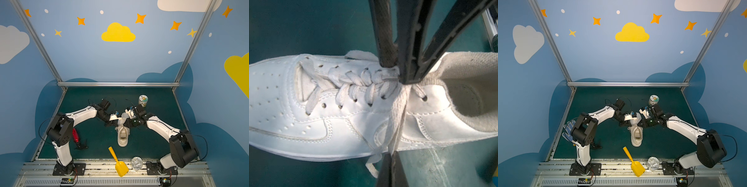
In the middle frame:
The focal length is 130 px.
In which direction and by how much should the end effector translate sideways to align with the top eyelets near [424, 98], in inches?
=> Right 0.9 inches.
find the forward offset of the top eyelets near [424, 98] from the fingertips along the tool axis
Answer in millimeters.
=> 8 millimeters.
